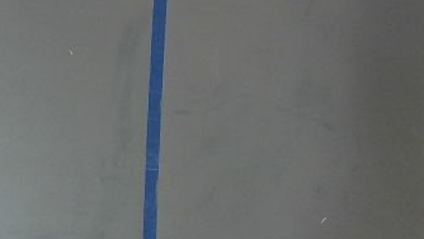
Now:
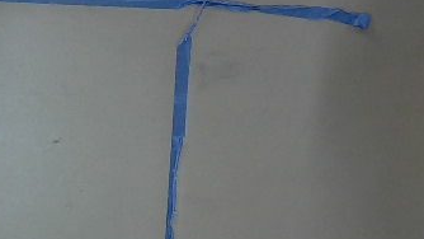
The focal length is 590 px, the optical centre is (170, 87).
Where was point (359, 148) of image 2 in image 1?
out of view
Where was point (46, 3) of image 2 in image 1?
out of view
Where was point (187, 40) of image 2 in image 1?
out of view
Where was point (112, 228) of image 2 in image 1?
out of view
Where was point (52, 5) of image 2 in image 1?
out of view
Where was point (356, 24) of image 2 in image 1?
out of view
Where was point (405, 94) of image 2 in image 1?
out of view
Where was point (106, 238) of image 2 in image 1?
out of view
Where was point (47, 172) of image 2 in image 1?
out of view
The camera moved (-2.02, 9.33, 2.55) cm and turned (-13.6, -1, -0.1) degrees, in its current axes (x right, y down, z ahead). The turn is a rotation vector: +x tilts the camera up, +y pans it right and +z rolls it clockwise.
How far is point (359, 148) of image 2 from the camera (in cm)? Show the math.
In image 1: out of view, so can't triangulate
Depth ≈ 45.8 cm
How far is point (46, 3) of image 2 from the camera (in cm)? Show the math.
In image 1: out of view, so can't triangulate
Depth ≈ 42.9 cm
